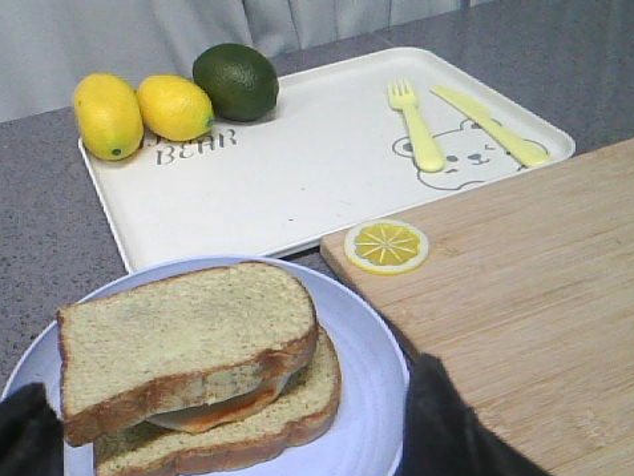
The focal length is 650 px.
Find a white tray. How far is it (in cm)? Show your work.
Location: (263, 186)
Opposite edges: (110, 221), (502, 96)
Size in the image = √((502 − 110)² + (221 − 96)²) = 411 px
Real size ≈ 37.6 cm
Depth = focal length × real size ÷ size in the image = 650 × 37.6 ÷ 411 = 59.5 cm
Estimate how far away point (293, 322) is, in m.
0.348
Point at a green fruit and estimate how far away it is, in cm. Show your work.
Location: (237, 76)
Opposite edges: (215, 46), (262, 116)
Size in the image = √((262 − 215)² + (116 − 46)²) = 84 px
Real size ≈ 7.7 cm
Depth = focal length × real size ÷ size in the image = 650 × 7.7 ÷ 84 = 59.6 cm
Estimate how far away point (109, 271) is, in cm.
49.0
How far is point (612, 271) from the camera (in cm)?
41.2
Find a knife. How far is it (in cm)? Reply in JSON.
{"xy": [527, 152], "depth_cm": 53.8}
